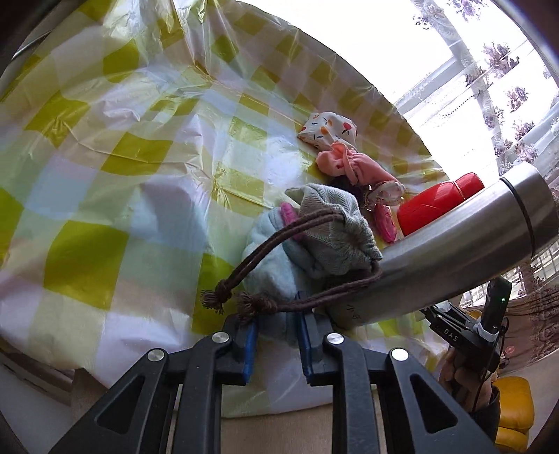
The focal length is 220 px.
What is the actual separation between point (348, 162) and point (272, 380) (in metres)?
0.265

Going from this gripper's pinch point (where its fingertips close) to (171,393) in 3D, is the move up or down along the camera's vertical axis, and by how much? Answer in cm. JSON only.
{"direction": "down", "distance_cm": 2.0}

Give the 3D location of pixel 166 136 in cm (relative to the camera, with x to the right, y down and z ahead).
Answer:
(-11.1, -10.6, 17.9)

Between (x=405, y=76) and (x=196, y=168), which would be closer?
(x=196, y=168)

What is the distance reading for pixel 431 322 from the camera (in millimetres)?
196

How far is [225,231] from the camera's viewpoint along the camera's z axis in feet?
0.555

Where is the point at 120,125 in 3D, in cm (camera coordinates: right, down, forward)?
(-15.9, -11.7, 15.3)

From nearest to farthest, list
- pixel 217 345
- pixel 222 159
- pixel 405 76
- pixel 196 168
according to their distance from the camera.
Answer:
pixel 217 345, pixel 196 168, pixel 222 159, pixel 405 76

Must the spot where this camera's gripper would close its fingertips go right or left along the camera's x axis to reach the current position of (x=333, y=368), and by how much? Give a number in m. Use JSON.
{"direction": "right", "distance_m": 0.021}

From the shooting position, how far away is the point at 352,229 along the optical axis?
0.124 meters

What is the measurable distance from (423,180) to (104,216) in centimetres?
71.0

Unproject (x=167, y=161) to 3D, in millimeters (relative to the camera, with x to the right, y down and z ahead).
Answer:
(-95, -70, 162)

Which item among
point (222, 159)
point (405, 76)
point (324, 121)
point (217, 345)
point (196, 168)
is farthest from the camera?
point (405, 76)

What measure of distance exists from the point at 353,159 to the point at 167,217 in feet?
0.825

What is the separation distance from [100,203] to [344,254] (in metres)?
0.174

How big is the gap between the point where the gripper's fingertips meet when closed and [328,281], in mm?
36

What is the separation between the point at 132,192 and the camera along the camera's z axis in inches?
5.14

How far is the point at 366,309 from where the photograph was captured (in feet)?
0.539

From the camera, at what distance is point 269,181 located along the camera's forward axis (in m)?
0.237

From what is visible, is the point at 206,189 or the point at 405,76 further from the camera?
the point at 405,76

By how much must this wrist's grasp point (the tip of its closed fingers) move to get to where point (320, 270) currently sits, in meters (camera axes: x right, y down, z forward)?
(0.028, -0.016, 0.003)

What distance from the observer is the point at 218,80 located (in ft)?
0.962

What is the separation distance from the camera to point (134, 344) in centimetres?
9.2

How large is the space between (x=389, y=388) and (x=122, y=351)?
0.129m

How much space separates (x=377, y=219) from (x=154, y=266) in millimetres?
325

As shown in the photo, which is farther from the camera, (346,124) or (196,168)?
(346,124)

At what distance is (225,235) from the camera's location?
166 mm
